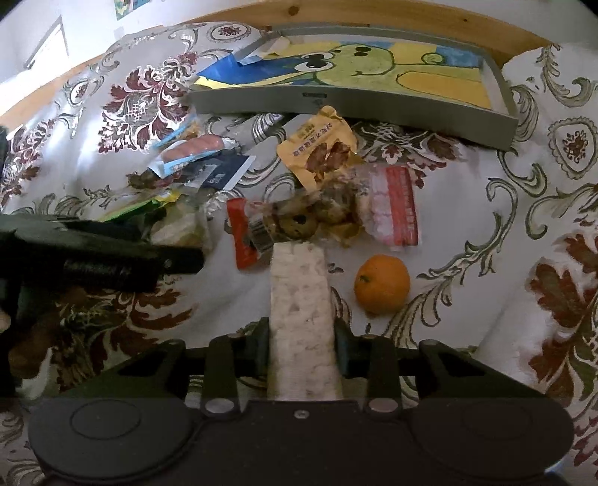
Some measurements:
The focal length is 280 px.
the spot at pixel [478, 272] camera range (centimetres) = 16.9
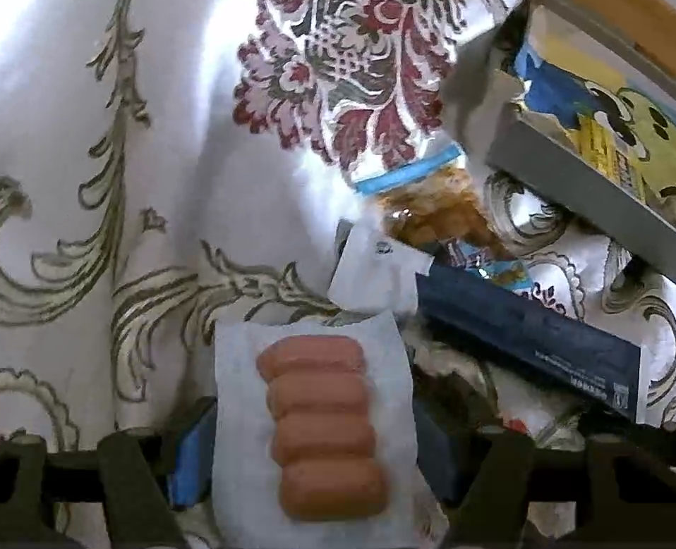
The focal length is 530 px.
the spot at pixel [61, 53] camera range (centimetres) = 18.5
